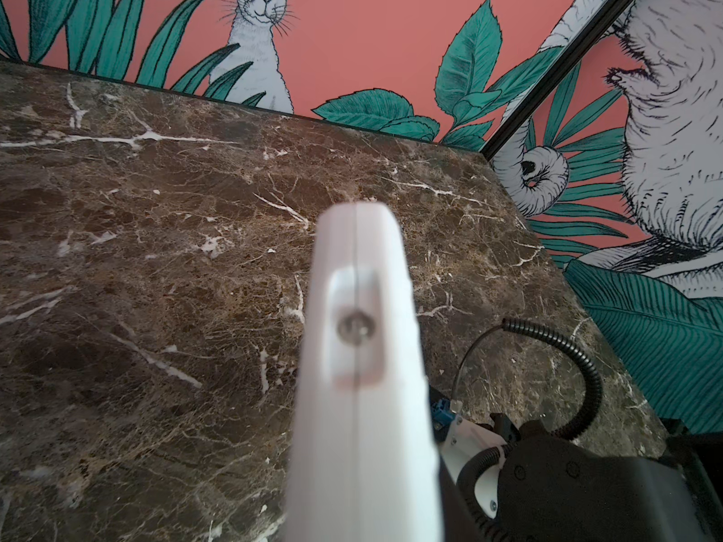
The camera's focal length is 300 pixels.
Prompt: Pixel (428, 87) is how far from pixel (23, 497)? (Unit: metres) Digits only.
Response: 0.746

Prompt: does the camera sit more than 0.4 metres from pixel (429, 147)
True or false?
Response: True.

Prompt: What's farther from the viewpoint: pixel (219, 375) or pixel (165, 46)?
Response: pixel (165, 46)

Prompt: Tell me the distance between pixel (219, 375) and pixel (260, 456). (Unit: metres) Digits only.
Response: 0.076

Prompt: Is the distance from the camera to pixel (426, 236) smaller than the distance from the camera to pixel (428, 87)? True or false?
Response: True.

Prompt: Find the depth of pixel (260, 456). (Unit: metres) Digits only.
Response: 0.274

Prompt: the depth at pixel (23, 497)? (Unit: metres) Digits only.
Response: 0.211

